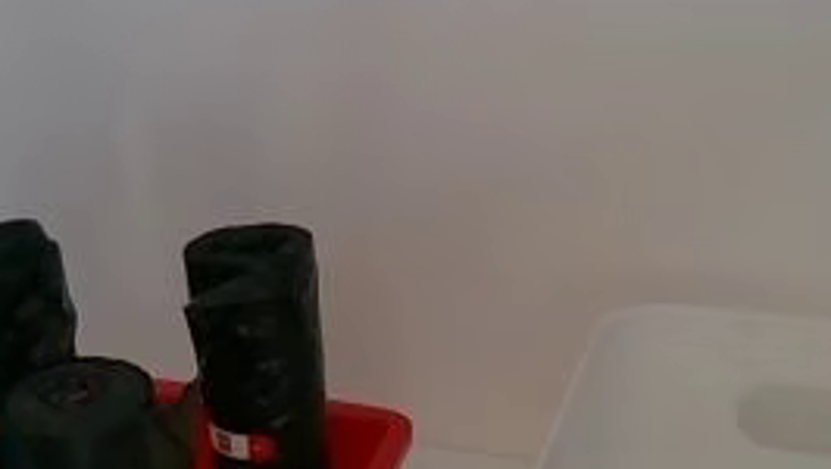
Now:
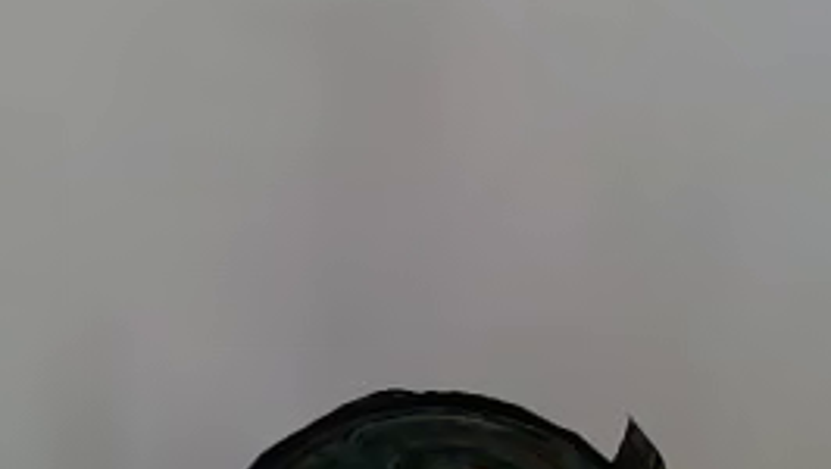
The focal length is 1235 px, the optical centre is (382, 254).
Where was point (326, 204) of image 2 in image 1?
out of view
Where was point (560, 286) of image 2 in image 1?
out of view
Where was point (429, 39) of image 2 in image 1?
out of view
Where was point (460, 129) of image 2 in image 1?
out of view
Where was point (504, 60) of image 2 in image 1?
out of view
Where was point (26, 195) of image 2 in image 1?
out of view
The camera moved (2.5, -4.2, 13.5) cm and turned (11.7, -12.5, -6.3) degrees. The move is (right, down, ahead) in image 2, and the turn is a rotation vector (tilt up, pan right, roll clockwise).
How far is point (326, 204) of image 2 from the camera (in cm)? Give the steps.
Match in image 1: out of view, so can't triangulate
Estimated depth ≈ 47.6 cm
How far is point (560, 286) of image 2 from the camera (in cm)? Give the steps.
Match in image 1: out of view, so can't triangulate
Estimated depth ≈ 43.2 cm
